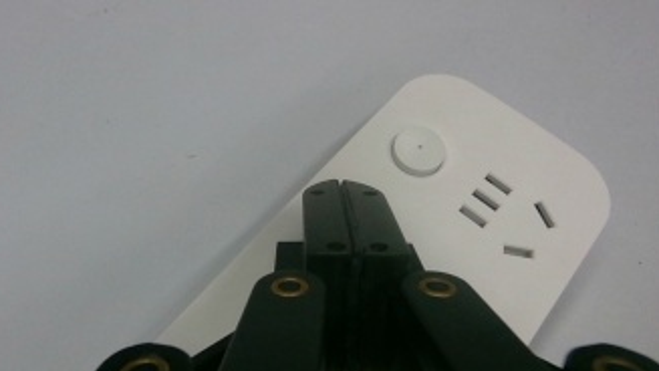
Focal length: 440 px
The distance from the camera to the round button is 12 cm.
The distance from the camera to the power strip is 11 cm.
